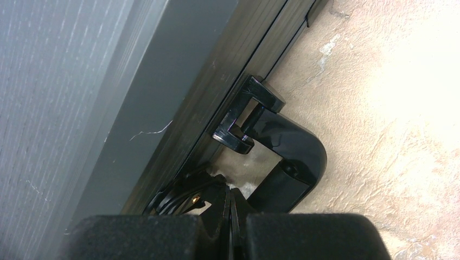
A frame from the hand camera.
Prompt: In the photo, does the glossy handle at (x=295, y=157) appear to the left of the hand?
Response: no

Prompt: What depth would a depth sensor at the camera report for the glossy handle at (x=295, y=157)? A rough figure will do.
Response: Depth: 13 cm.

